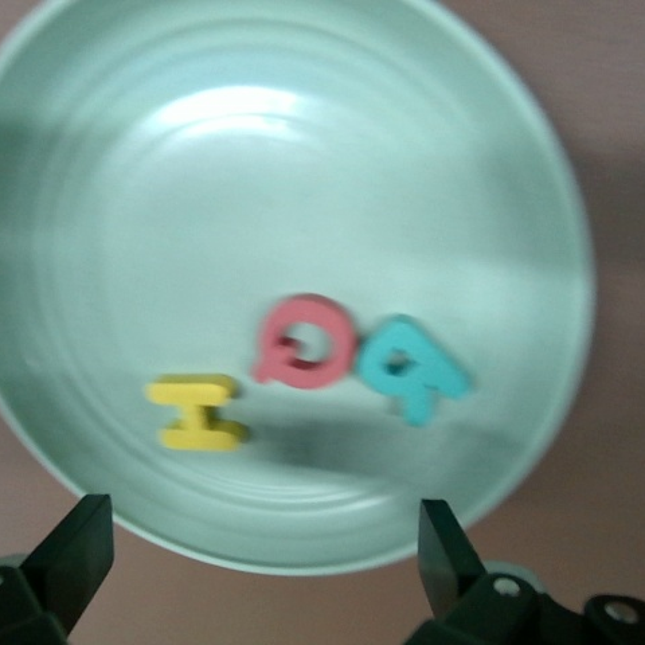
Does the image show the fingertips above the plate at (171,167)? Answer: no
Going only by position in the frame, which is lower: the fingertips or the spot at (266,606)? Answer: the spot at (266,606)
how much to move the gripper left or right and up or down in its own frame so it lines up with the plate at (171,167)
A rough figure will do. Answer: 32 millimetres to the left, then 114 millimetres up
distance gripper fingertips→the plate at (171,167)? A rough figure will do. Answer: approx. 119 millimetres
